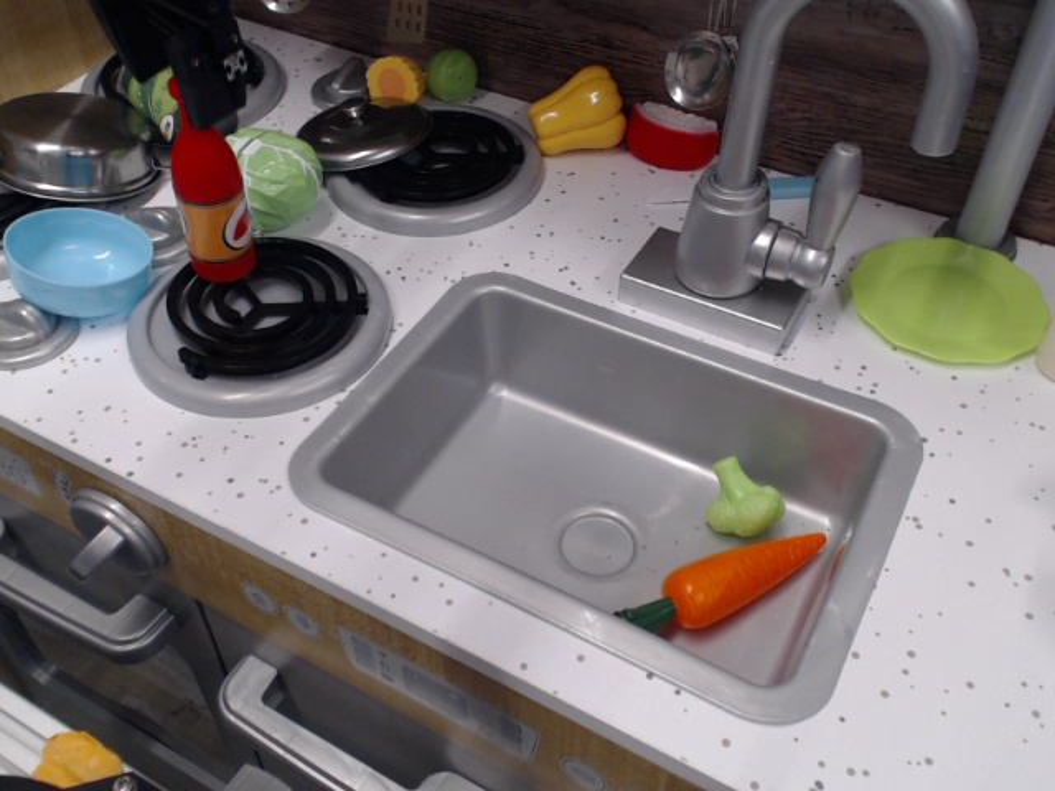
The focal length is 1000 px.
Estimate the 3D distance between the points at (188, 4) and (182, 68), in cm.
2.7
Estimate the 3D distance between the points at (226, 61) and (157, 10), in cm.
4.7
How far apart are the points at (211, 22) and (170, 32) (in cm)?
4.2
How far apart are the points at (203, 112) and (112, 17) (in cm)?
6.0
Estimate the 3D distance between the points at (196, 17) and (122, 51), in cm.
8.0
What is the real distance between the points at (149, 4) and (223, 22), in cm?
5.7
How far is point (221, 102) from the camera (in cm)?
45.3
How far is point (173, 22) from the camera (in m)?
0.425
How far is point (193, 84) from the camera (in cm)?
42.5
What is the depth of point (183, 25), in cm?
42.4
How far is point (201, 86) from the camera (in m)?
0.427
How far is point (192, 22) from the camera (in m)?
0.402
